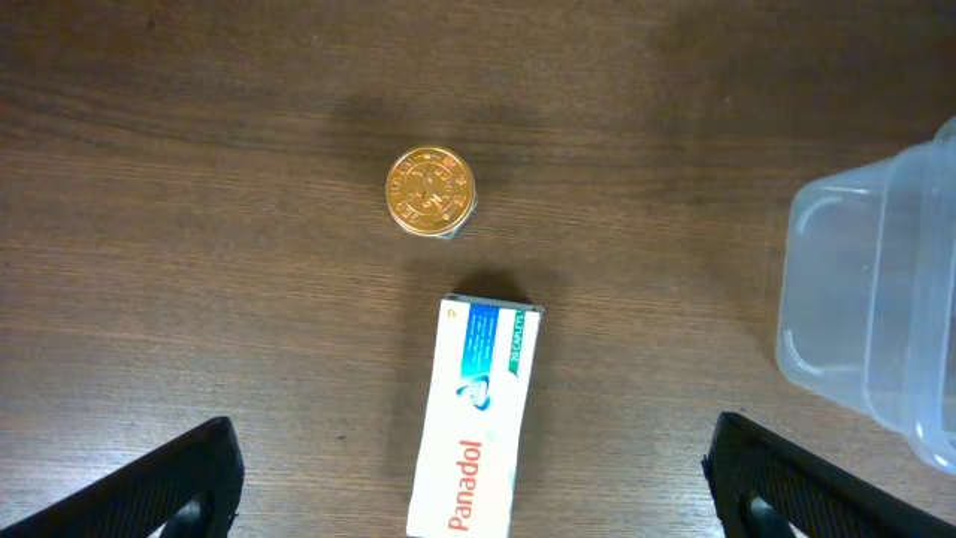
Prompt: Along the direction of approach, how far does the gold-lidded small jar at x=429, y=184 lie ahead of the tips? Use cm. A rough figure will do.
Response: It's 14 cm.

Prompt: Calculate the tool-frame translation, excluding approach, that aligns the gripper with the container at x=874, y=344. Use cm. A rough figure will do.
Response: The in-plane displacement from the gripper axis to the container at x=874, y=344 amounts to 16 cm right and 4 cm down.

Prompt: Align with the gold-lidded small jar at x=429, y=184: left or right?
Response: It's left for the gold-lidded small jar at x=429, y=184.

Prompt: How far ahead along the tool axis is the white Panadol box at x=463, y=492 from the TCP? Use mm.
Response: About 90 mm, forward only.

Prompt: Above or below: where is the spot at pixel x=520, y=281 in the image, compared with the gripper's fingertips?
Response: In the image, the spot at pixel x=520, y=281 is above the gripper's fingertips.

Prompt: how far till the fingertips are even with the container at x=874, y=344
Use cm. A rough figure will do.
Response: Roughly 9 cm.

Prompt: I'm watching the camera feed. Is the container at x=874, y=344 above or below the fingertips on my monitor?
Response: In the picture, the container at x=874, y=344 is above the fingertips.

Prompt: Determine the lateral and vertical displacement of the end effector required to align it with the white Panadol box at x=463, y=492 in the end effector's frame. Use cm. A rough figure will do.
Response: It's 1 cm left and 12 cm down in the gripper's frame.

